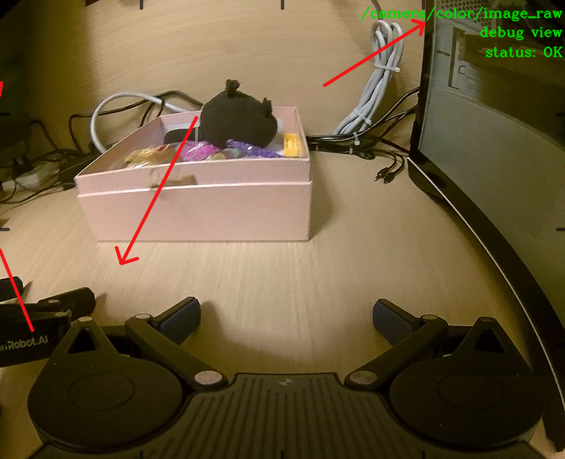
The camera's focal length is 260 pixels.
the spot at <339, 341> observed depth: 139mm.
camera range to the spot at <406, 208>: 249mm.
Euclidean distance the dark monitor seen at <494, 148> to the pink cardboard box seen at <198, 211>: 237mm.
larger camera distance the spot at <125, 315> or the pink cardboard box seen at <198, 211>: The pink cardboard box seen at <198, 211>.
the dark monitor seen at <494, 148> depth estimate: 147mm.
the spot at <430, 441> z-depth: 33mm.
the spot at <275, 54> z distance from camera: 293mm.
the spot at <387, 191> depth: 275mm.
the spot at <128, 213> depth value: 180mm.
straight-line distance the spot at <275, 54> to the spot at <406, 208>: 263mm.
